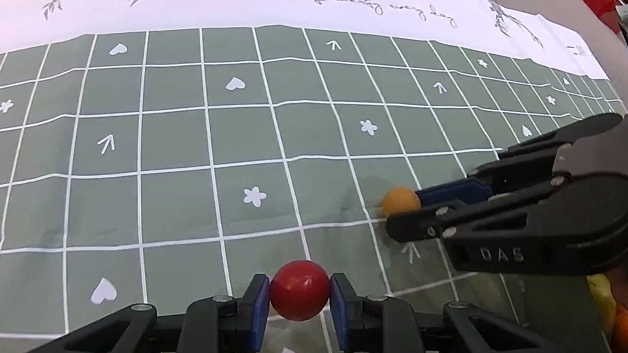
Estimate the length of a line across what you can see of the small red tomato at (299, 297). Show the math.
True size ≈ 2.5 cm
Edges: (299, 260), (299, 321)
Size in pixels = 321 - 260 = 61 px
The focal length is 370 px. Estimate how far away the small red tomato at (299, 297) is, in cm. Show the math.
Distance from the camera = focal length × true size / size in pixels = 370 × 2.5 / 61 = 15.2 cm
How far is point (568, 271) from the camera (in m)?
0.106
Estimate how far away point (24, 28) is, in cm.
25.9
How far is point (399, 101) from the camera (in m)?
0.304
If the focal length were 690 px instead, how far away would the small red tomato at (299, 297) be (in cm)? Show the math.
Distance from the camera = focal length × true size / size in pixels = 690 × 2.5 / 61 = 28.3 cm
